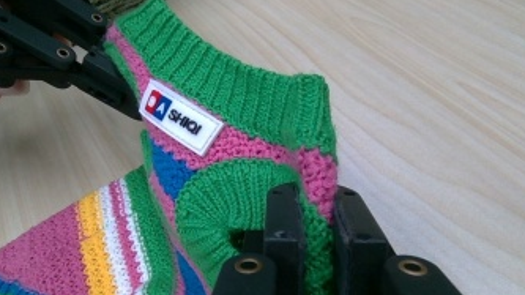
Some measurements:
Query: Do you know how wide the white label is? [cm] Number only.
Result: 1.6
Query: How far is the white label from where the picture was taken? [cm] Number only.
Result: 14.8
